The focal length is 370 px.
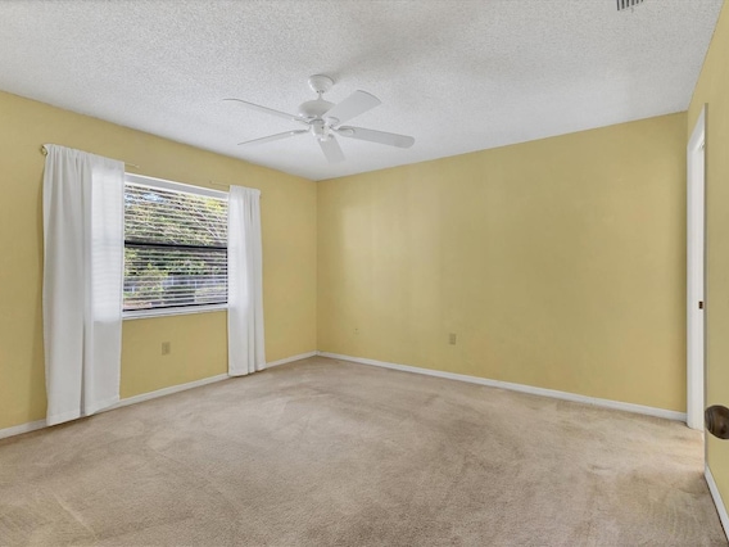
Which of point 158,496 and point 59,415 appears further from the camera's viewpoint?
point 59,415

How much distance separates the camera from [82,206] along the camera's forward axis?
3.27 m

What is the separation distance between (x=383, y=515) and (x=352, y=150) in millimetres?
3407

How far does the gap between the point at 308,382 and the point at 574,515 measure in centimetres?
290

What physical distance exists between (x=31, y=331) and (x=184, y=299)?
127 cm

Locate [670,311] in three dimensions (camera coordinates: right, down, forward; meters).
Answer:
(2.59, 0.32, 3.00)

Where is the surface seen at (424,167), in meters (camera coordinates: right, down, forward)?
(0.73, -1.29, 4.46)

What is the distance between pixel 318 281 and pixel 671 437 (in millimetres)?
4312

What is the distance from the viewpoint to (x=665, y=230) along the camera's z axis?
3010 mm

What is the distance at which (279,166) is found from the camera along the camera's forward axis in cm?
477

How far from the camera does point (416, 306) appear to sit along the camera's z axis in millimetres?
4572

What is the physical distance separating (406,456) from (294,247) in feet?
11.3

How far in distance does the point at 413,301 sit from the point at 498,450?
7.45ft

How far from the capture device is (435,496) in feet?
6.66

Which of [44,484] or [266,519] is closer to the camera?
[266,519]

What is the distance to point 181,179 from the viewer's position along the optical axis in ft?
13.1

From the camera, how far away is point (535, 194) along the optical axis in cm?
365

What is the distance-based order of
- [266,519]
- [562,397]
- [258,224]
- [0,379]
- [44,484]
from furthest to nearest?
1. [258,224]
2. [562,397]
3. [0,379]
4. [44,484]
5. [266,519]

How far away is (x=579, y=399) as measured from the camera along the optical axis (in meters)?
3.41

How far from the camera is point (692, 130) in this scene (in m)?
2.65

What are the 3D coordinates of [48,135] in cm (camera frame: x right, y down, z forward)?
(-257, -112, 313)

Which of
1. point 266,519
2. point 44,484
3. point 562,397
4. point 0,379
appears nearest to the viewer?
point 266,519

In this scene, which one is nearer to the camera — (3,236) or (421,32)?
(421,32)
